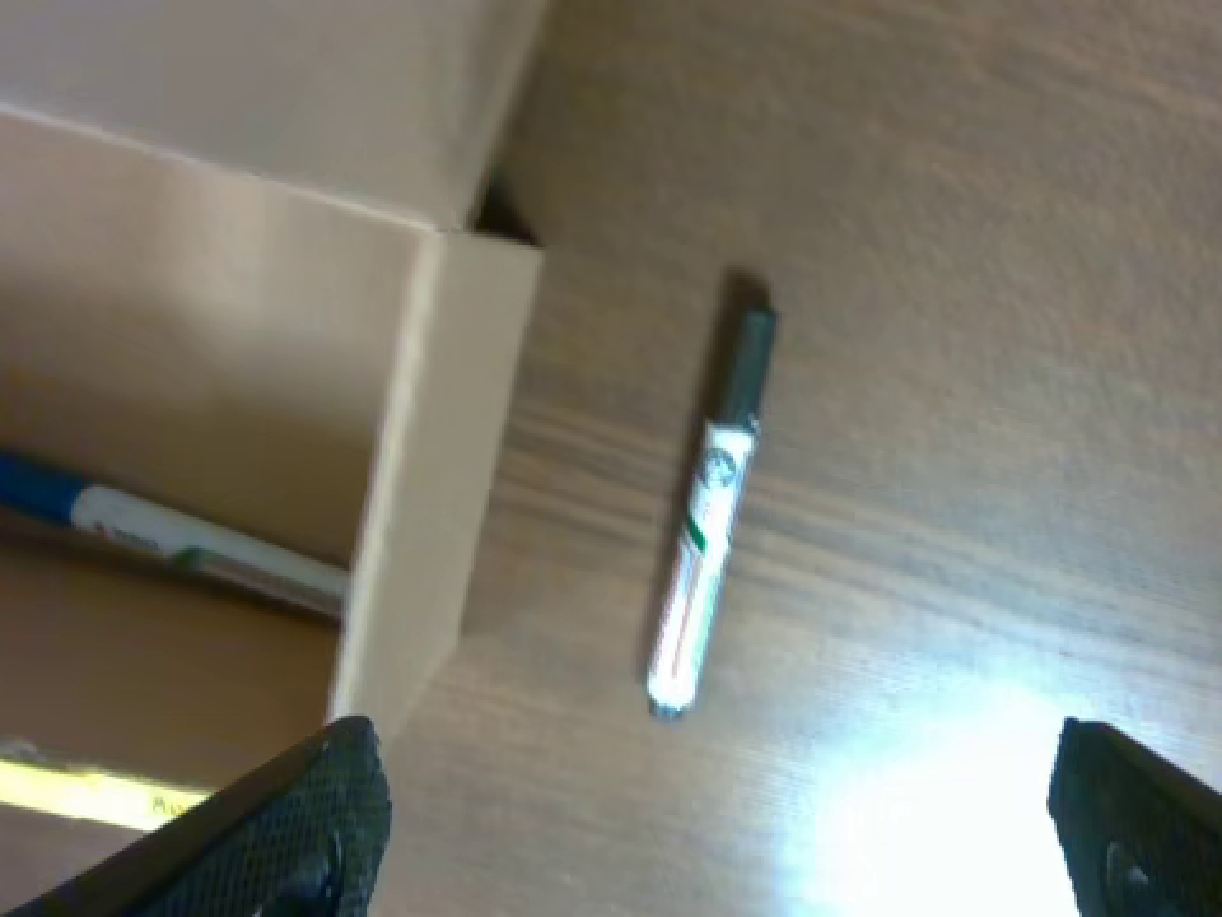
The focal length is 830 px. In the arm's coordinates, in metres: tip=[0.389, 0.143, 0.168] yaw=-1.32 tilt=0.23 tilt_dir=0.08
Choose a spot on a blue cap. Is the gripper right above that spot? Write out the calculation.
Blue cap: pixel (34, 487)
Where the gripper would land: (707, 461)
Gap right in the picture ≈ -0.207 m
Gap up in the picture ≈ -0.010 m
Picture right, in the arm's axes = (cos(yaw), sin(yaw)) = (cos(-1.32), sin(-1.32)) = (0.248, -0.969)
Picture up, in the arm's axes = (-sin(yaw), cos(yaw)) = (0.969, 0.248)
Move = gap right · picture right + gap up · picture up = -0.207 · (0.248, -0.969) + (-0.010) · (0.969, 0.248) = (-0.061, 0.198) m
Target = tip + move = (0.389, 0.143) + (-0.061, 0.198) = (0.328, 0.341) m
Length of the move = √((-0.061)² + 0.198²) = 0.207 m
Lined up (within 0.02 m)? 0.207 ≥ 0.02, so no
